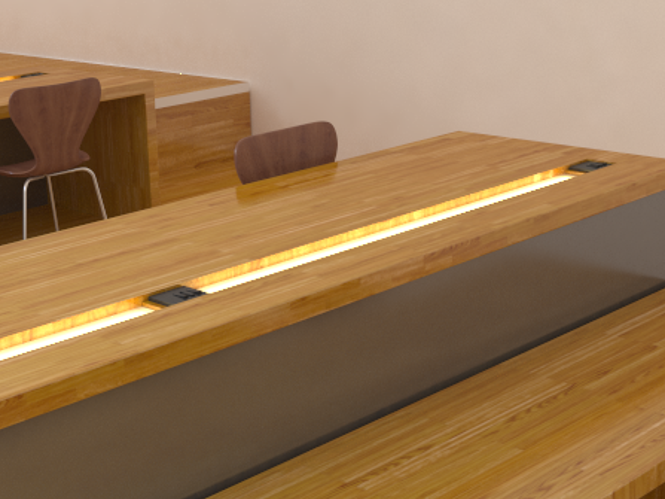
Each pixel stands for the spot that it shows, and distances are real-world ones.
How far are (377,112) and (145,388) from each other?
3.98 m

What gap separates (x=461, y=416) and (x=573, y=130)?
2896mm

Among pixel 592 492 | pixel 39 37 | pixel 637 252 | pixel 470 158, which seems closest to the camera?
pixel 592 492

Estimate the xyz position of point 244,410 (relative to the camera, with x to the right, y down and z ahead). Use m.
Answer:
(-0.16, 0.29, 2.41)

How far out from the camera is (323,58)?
20.4 feet

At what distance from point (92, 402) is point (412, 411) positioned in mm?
801

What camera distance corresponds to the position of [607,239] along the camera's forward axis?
10.7 feet

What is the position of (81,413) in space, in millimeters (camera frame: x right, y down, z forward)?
(-409, 266, 2129)

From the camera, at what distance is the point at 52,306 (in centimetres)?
242

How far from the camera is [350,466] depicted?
2.47 metres

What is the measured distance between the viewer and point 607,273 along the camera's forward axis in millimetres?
3283

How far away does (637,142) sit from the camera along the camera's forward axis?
5191 mm

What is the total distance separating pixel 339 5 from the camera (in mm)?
6084

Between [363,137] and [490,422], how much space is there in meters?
3.61

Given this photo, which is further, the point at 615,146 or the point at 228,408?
the point at 615,146

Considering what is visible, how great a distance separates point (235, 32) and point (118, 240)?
3.89 m

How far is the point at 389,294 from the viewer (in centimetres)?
266

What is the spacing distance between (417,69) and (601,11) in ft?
3.17

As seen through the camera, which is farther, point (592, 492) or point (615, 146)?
point (615, 146)

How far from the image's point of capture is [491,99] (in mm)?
5619

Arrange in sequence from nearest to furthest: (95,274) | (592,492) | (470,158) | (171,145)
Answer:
(592,492) < (95,274) < (470,158) < (171,145)

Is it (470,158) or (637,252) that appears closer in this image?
(637,252)

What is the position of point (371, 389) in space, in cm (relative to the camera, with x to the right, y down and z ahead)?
(8, 28, 267)
